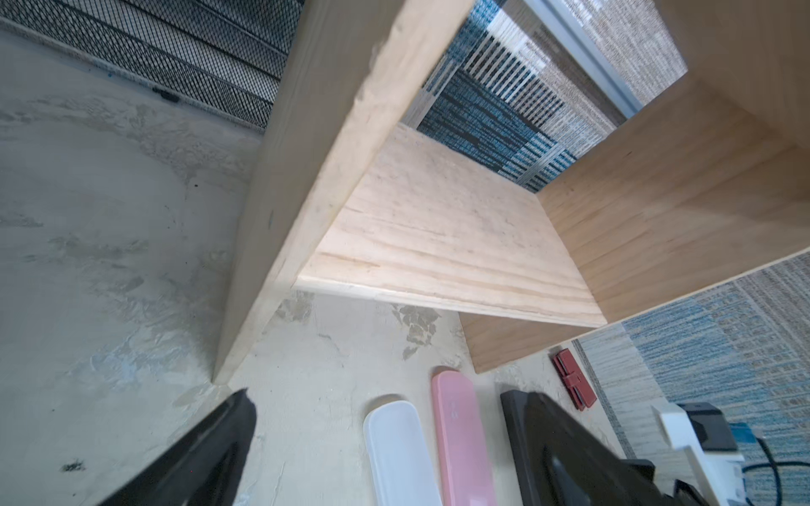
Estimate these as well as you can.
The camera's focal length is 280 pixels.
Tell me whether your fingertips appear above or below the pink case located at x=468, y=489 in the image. Above
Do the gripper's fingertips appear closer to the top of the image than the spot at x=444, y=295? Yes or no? No
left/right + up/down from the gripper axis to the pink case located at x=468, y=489 Right: 0.097 meters, down: 0.331 meters
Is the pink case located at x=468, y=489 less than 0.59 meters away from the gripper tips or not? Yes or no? Yes
